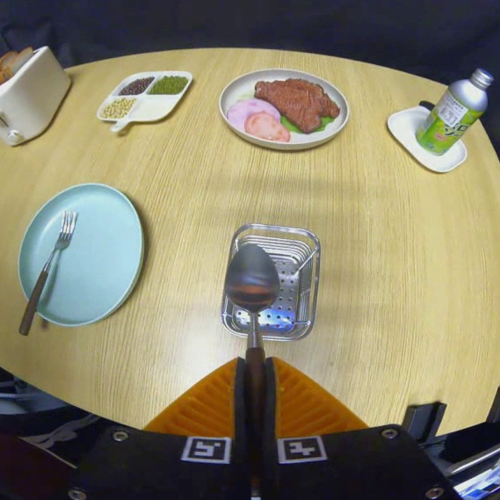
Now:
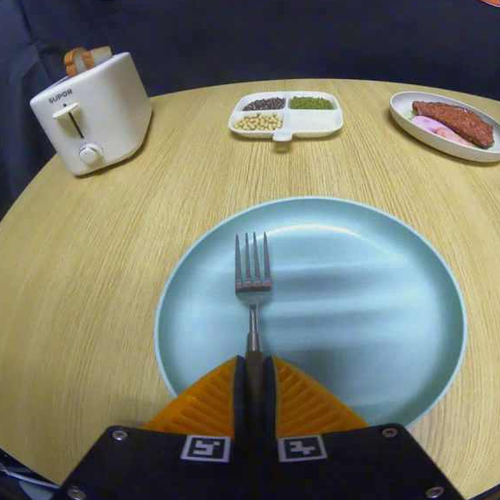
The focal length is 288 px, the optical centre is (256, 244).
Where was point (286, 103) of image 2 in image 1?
[149, 86]
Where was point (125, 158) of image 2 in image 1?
[37, 134]
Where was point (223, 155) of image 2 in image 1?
[88, 136]
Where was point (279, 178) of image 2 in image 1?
[108, 159]
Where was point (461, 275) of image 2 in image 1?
[176, 245]
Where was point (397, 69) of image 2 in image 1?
[313, 36]
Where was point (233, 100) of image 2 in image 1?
[120, 80]
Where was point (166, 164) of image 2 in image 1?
[58, 141]
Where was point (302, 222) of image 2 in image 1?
[96, 198]
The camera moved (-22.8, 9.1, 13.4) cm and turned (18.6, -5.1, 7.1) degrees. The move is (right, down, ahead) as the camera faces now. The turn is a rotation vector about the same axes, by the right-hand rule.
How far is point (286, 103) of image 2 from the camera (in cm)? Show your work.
Same point in image 1: (149, 86)
Lens distortion: too large to triangulate
Estimated depth ≈ 39.0 cm
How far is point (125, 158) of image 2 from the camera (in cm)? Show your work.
Same point in image 1: (37, 134)
Lens distortion: too large to triangulate
Estimated depth ≈ 37.3 cm
